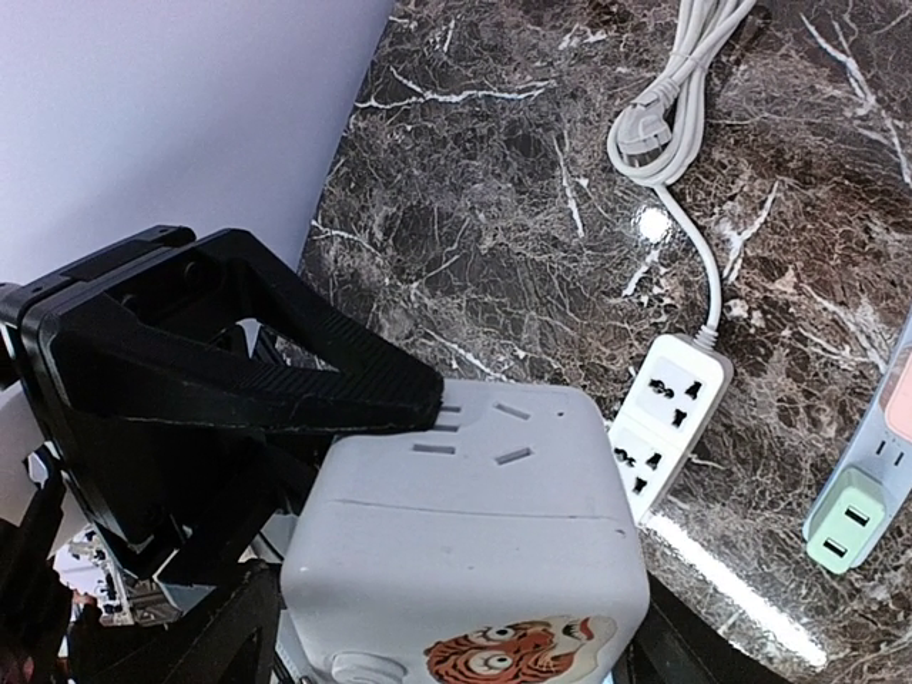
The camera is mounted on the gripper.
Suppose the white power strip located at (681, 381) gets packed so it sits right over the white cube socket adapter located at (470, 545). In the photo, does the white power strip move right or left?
left
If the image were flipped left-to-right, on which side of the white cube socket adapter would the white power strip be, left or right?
left
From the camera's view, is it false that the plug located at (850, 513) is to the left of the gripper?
yes
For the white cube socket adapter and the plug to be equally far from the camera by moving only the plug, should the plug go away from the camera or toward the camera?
toward the camera
